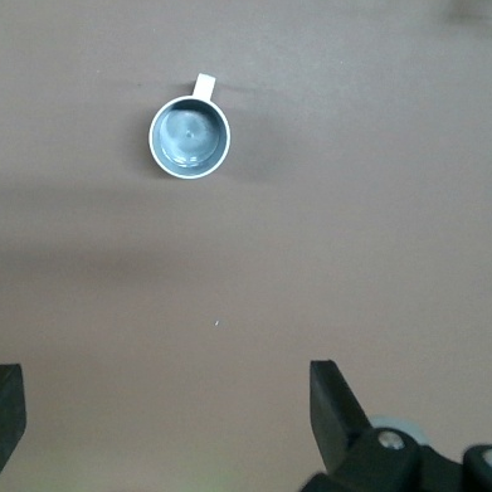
Query: In the approach direction, what's the distance between the fingertips and the cup located at (190, 132)?
[1] 720 millimeters [2] 399 millimeters
Result: [2]
Query: Which direction, up or down in its own view, must the hand go to point right at the cup located at (190, 132)?
[1] up [2] down
Result: [1]
Query: Tell me the sideways distance I'd have to cover to line up with the cup located at (190, 132).
Result: 3 millimeters to the right
